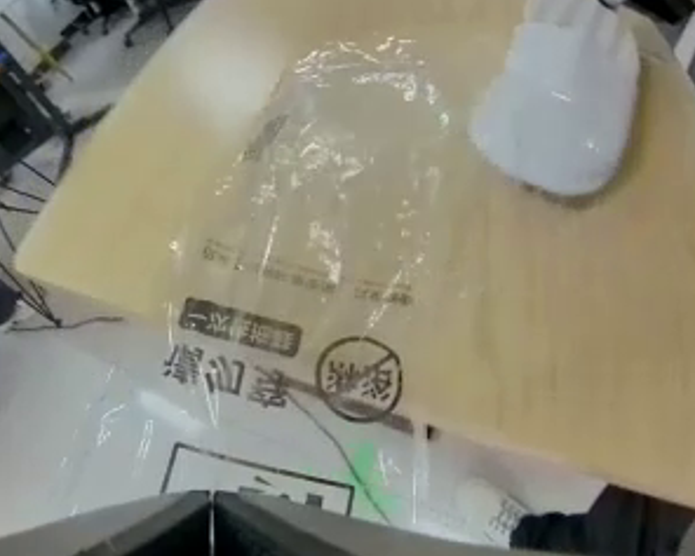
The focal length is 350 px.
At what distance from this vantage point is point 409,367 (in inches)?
7.65

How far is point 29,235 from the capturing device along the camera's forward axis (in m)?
0.247

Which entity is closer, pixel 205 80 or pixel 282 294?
pixel 282 294

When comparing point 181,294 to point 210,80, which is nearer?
point 181,294

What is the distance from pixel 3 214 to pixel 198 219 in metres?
2.024

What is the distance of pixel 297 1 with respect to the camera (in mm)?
417

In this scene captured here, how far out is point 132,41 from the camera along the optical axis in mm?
2061

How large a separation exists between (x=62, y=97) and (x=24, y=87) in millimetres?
847

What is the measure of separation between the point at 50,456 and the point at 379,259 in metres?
1.230

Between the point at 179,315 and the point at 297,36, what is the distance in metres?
0.339

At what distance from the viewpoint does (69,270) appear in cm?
22.3

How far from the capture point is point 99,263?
0.739ft

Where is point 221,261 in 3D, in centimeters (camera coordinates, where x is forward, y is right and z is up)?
(22.4, -8.1, 1.2)

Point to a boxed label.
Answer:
[252,484]

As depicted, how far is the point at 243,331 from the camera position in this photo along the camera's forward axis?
202 mm

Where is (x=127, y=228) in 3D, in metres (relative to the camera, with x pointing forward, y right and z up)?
(0.241, -0.167, 0.044)

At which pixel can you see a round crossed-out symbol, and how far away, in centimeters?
[362, 376], 19.1 centimeters

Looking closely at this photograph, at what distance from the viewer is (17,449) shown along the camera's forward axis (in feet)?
2.491

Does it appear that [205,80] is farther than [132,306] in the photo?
Yes
